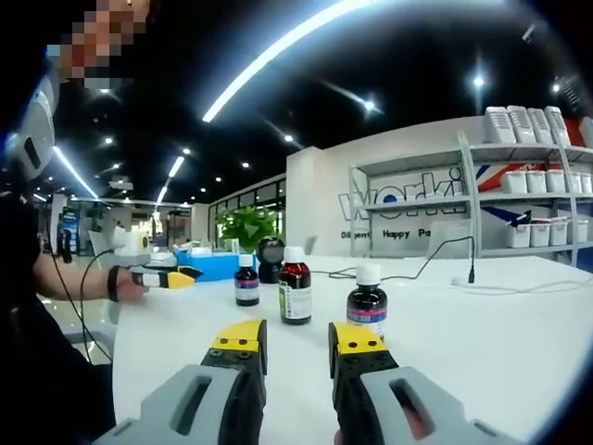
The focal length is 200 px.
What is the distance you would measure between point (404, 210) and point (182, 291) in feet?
8.789

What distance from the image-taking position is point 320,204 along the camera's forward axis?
3.417 metres

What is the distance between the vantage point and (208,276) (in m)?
0.534

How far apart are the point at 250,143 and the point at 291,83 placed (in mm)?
1687

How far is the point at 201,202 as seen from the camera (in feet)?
21.304

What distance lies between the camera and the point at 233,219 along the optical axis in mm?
900

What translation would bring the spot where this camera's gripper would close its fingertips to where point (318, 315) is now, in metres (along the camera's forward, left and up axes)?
(0.177, -0.012, -0.090)

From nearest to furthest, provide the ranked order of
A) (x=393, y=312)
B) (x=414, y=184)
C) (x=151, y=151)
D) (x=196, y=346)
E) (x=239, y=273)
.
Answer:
(x=196, y=346) → (x=393, y=312) → (x=239, y=273) → (x=414, y=184) → (x=151, y=151)

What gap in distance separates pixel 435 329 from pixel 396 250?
8.353 feet

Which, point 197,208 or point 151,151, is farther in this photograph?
point 197,208

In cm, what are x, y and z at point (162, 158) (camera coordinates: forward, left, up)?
(352.0, 333.5, 163.2)

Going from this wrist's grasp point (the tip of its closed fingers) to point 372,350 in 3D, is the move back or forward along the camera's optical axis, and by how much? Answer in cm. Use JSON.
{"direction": "back", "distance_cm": 5.8}

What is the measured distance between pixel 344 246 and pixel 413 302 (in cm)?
280.8

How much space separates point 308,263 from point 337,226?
7.523 feet

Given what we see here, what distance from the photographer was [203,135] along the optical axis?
9.855 feet

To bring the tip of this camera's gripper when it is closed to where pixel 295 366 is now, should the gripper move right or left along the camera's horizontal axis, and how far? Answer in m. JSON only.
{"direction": "left", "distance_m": 0.021}

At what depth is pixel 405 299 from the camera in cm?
34.0

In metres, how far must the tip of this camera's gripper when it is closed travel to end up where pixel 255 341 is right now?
0.058

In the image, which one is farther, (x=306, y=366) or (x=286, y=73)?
(x=286, y=73)

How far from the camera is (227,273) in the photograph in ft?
1.901

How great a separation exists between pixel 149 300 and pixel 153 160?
4941 millimetres

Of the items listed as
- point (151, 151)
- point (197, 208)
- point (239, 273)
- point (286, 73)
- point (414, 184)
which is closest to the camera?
point (239, 273)

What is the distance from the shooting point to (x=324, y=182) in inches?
133.95

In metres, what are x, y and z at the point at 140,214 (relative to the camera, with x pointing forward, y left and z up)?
(4.684, 5.290, 0.444)

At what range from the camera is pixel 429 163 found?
2.055m

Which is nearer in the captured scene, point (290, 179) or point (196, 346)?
point (196, 346)

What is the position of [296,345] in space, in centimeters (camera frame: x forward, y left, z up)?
(20.9, 1.0, -14.2)
